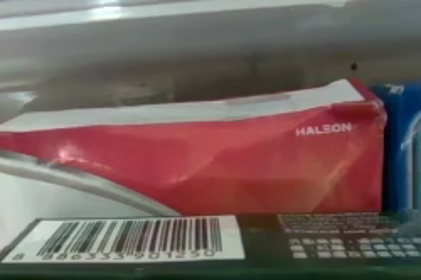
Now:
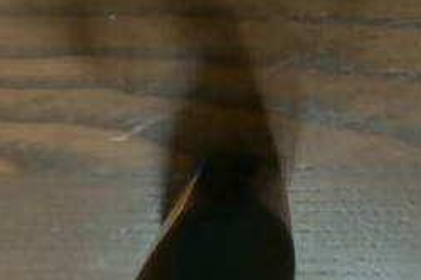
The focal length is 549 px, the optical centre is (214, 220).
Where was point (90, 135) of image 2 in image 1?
out of view
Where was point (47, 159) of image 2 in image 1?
out of view
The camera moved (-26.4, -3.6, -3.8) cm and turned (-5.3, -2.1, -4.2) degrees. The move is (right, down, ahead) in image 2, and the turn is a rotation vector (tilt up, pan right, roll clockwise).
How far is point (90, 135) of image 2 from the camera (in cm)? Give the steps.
Match in image 1: out of view, so can't triangulate
Estimated depth: about 17.9 cm
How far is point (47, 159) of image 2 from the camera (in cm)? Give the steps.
Match in image 1: out of view, so can't triangulate
Estimated depth: about 18.3 cm
